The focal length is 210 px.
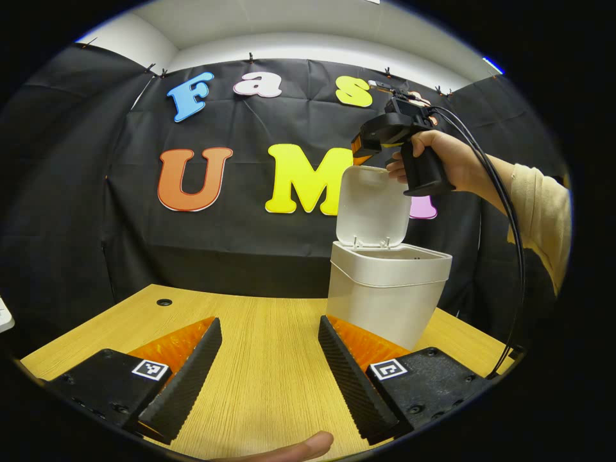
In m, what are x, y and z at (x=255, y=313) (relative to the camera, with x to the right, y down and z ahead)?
(-0.148, 0.279, 0.549)

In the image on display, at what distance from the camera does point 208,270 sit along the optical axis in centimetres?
65.7

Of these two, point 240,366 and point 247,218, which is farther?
point 247,218

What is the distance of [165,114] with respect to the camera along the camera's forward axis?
0.586 m

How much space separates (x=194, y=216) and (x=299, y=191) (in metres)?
0.395

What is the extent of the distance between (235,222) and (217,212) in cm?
7.6

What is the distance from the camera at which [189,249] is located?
639 millimetres

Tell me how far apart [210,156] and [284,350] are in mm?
745

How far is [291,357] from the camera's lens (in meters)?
0.363

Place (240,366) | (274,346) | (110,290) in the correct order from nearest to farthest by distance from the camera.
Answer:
1. (240,366)
2. (274,346)
3. (110,290)

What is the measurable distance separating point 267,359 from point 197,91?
3.694 ft

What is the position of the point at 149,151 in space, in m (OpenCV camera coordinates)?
(-0.615, -0.372, 0.580)

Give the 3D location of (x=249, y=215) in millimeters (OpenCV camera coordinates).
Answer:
(-203, -60, 690)

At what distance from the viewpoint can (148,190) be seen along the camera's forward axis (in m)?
0.589

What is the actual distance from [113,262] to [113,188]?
35.3 cm

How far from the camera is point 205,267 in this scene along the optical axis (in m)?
0.654

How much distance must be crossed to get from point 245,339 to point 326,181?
2.123ft

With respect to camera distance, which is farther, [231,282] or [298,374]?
[231,282]

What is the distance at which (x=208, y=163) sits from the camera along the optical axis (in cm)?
65.1

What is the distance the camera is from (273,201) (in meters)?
0.708

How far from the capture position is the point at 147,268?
599mm

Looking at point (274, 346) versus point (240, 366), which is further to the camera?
point (274, 346)

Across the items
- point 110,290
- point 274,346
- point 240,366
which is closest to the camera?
point 240,366
